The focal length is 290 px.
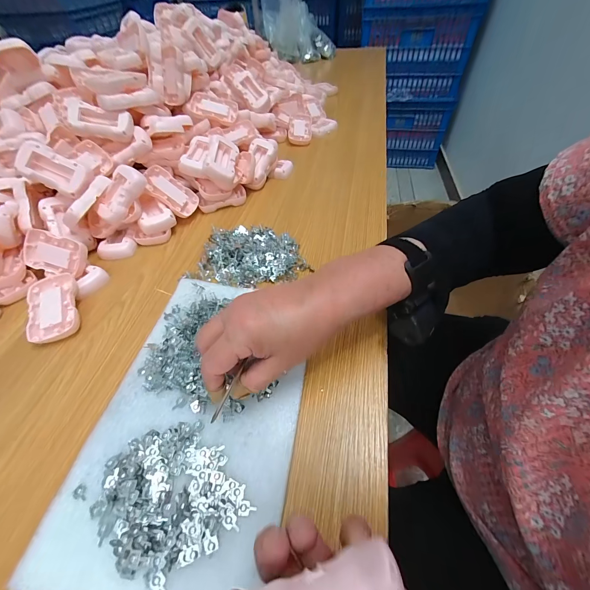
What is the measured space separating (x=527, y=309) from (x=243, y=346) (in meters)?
0.247

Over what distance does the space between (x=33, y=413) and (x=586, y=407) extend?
0.488 metres

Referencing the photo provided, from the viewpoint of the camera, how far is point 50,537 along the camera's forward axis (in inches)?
8.78

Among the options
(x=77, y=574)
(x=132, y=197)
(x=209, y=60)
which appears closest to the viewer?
(x=77, y=574)

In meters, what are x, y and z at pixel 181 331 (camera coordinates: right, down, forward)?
(-0.129, 0.042, 0.329)

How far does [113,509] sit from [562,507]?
0.347 metres

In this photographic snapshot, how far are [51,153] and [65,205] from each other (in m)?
0.072

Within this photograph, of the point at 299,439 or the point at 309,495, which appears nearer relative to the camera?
the point at 309,495

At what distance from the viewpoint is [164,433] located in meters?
0.266

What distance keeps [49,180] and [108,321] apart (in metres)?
0.232

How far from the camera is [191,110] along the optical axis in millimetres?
570

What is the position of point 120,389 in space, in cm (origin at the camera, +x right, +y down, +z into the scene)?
(-18.1, 9.9, 30.0)

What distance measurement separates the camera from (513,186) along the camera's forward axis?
0.312m

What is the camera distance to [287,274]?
0.407 metres

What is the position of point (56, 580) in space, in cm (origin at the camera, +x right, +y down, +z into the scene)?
(-17.0, 20.4, 20.6)

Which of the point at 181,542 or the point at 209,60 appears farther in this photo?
the point at 209,60

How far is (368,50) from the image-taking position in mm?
1340

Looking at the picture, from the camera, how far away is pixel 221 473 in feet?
0.804

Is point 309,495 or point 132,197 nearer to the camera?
point 309,495

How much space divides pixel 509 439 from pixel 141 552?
301 millimetres

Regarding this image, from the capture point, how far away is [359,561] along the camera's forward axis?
0.472 feet

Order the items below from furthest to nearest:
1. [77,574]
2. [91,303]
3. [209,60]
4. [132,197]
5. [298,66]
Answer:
[298,66], [209,60], [132,197], [91,303], [77,574]

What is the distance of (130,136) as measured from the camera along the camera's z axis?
0.480 meters
